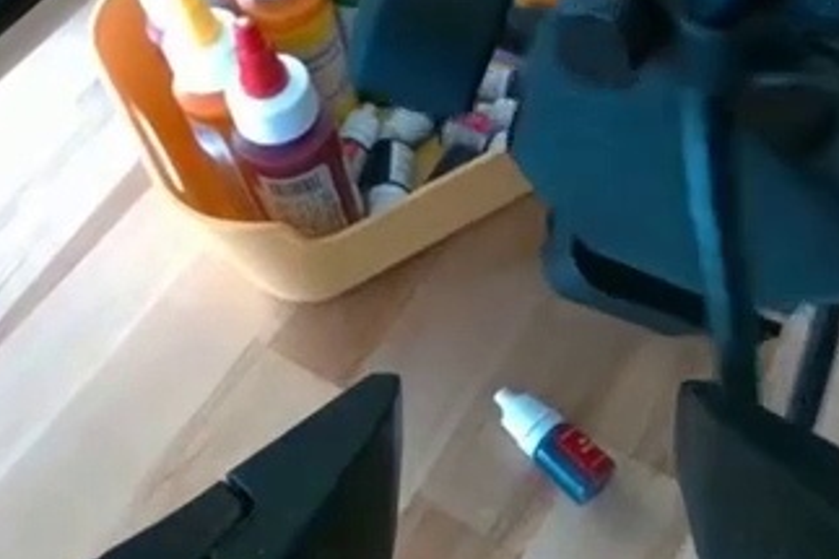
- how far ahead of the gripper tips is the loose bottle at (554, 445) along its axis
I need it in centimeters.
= 15.5
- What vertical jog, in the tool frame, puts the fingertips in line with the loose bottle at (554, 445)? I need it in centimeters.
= down: 9.8
